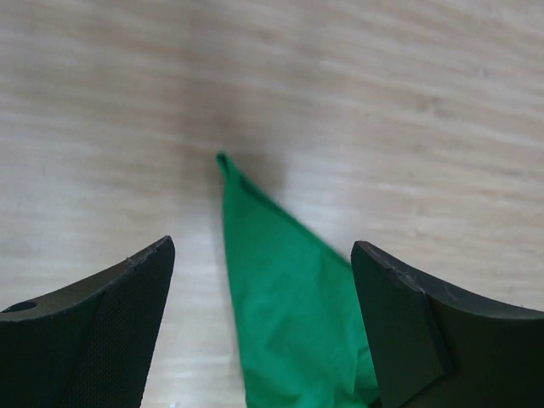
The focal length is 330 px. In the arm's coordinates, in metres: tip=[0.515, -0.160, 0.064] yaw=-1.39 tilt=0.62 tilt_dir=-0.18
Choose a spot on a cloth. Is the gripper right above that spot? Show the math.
Cloth: pixel (304, 353)
Going straight down, the gripper lands at: (247, 216)
Offset right in the image ≈ 0.039 m
Offset up in the image ≈ -0.105 m
Image right, in the arm's axes = (cos(yaw), sin(yaw)) = (cos(-1.39), sin(-1.39)) = (0.180, -0.984)
Image up, in the arm's axes = (-sin(yaw), cos(yaw)) = (0.984, 0.180)
Move = offset right * image right + offset up * image up = 0.039 * (0.180, -0.984) + (-0.105) * (0.984, 0.180) = (-0.096, -0.057) m
New position = tip + move = (0.515, -0.160) + (-0.096, -0.057) = (0.419, -0.217) m
Length of the move = sqrt((-0.096)^2 + (-0.057)^2) = 0.112 m
Lined up (within 0.02 m)? 0.112 >= 0.02, so no
